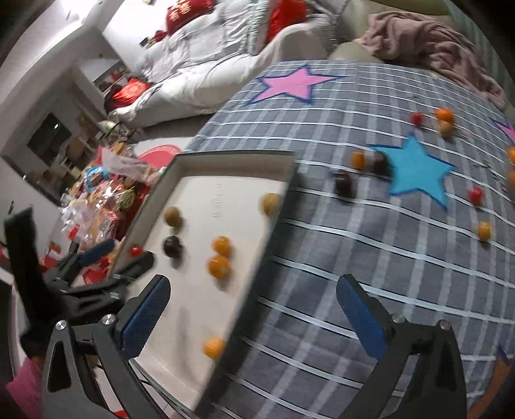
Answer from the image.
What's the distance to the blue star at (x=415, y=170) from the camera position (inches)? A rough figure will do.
around 7 inches
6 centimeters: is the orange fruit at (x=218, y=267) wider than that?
no
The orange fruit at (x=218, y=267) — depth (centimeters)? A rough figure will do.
around 19 centimeters
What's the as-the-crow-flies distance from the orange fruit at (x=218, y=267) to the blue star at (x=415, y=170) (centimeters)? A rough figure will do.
around 26 centimeters
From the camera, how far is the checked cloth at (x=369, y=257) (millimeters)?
around 160 millimeters
